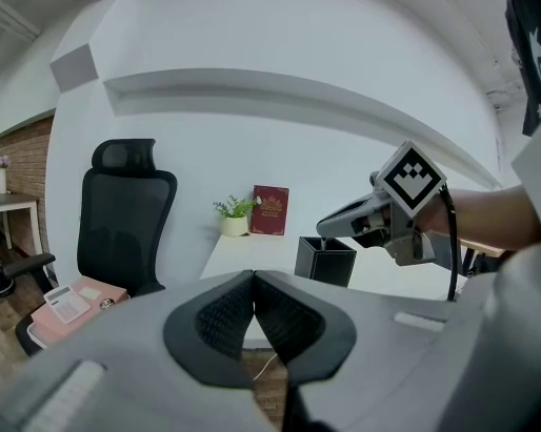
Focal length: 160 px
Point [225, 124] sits 0.669m from the camera.
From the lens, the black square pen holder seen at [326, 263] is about 0.274m away.
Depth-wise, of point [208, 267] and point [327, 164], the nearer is point [208, 267].
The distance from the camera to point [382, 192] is 0.206m.
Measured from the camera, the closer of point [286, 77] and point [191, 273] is point [286, 77].
